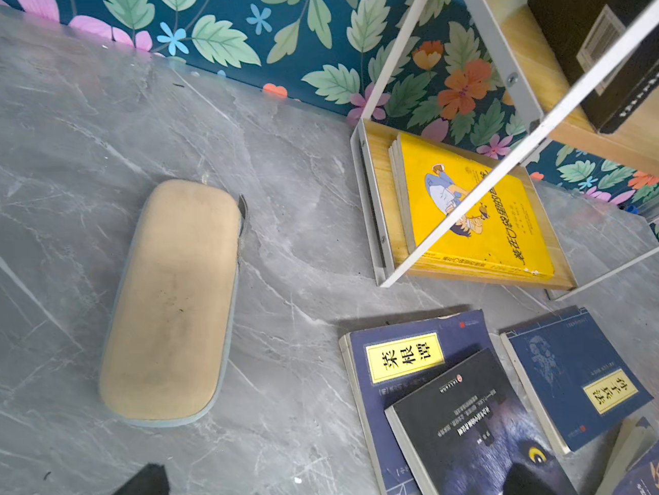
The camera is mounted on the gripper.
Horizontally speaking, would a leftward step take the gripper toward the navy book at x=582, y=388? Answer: No
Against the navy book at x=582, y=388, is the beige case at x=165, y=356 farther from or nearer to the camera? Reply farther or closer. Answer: Closer
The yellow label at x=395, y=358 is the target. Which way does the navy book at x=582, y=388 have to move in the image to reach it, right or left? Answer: Left
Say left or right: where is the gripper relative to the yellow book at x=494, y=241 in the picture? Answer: Left
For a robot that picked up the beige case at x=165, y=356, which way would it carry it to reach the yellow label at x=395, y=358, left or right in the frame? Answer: Right
